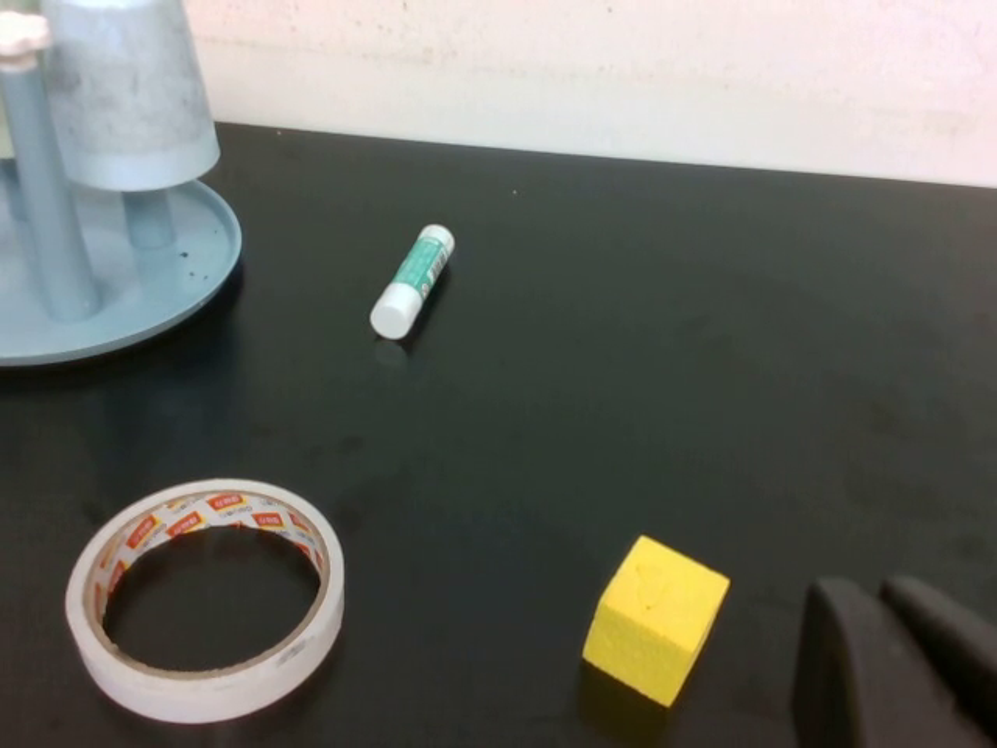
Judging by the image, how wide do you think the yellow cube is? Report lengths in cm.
3.7
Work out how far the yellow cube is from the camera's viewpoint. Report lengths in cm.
31.7
